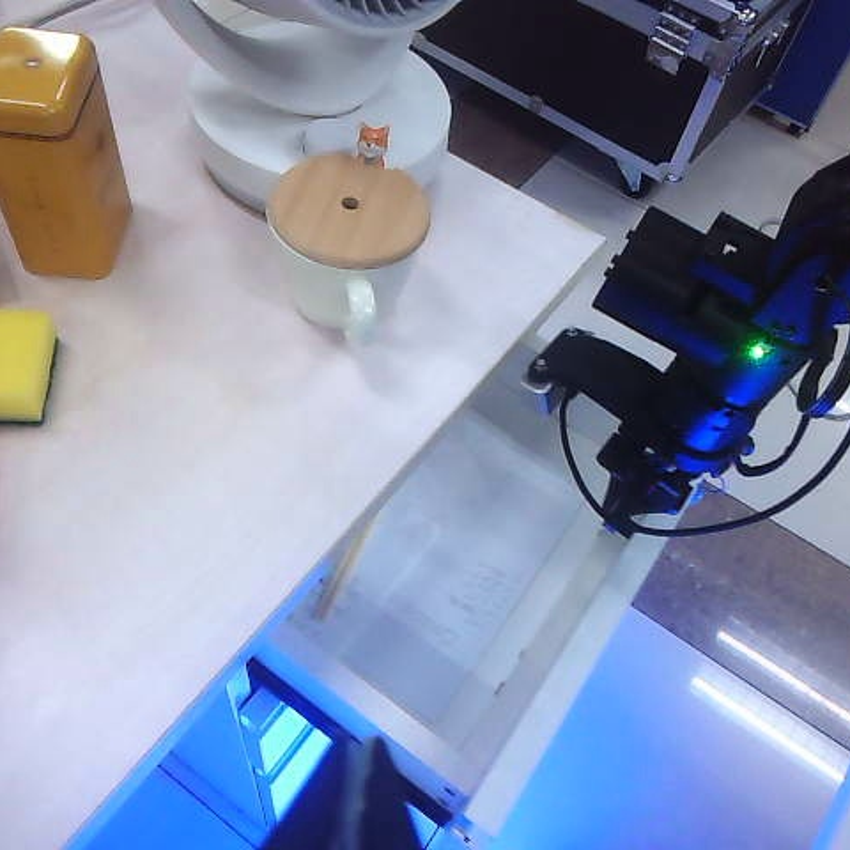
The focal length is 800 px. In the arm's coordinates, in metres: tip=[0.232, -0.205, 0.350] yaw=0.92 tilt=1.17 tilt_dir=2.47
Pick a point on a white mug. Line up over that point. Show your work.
White mug: at (333, 296)
Where the gripper would land: below the picture
Gap right in the picture: about -0.045 m
Gap up in the picture: about 0.358 m
Picture right, in the arm's axes = (cos(yaw), sin(yaw)) = (cos(0.92), sin(0.92)) = (0.606, 0.796)
Picture up, in the arm's axes = (-sin(yaw), cos(yaw)) = (-0.796, 0.606)
Move = gap right * picture right + gap up * picture up = -0.045 * (0.606, 0.796) + 0.358 * (-0.796, 0.606) = (-0.312, 0.181) m
Target = tip + move = (0.232, -0.205) + (-0.312, 0.181) = (-0.080, -0.024) m
Length of the move = sqrt((-0.312)^2 + 0.181^2) = 0.361 m
Lined up to begin with (within 0.02 m)? 0.361 >= 0.02, so no
